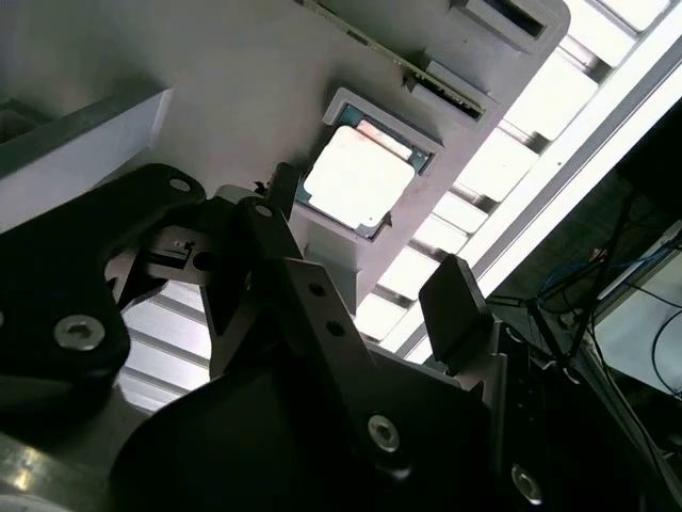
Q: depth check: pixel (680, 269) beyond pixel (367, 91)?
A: Yes.
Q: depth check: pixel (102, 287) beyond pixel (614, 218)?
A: No.
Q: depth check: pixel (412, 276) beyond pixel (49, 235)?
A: Yes.
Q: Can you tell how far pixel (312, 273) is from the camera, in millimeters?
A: About 92 millimetres.
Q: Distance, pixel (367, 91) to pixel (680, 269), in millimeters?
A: About 1225 millimetres.
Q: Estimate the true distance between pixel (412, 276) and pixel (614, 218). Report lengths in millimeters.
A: About 1135 millimetres.
